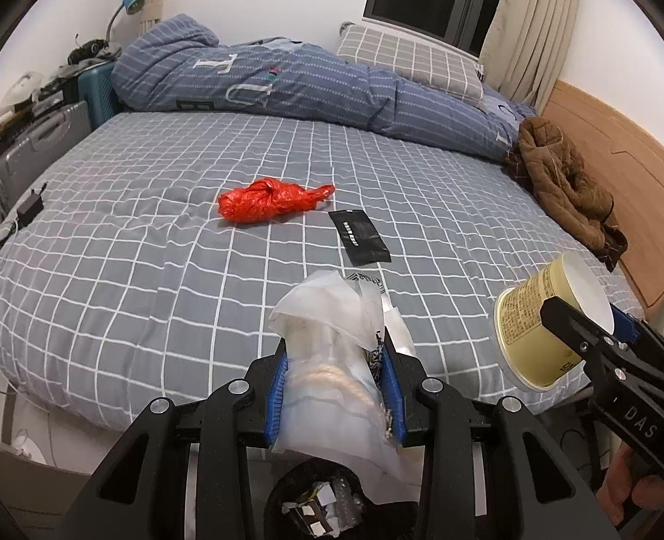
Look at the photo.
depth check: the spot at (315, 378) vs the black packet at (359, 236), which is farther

the black packet at (359, 236)

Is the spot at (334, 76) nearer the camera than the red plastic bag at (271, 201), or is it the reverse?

the red plastic bag at (271, 201)

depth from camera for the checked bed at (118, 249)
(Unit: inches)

11.0 inches

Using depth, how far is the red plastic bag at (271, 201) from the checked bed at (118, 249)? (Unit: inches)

9.0 inches

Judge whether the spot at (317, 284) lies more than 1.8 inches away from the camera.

yes

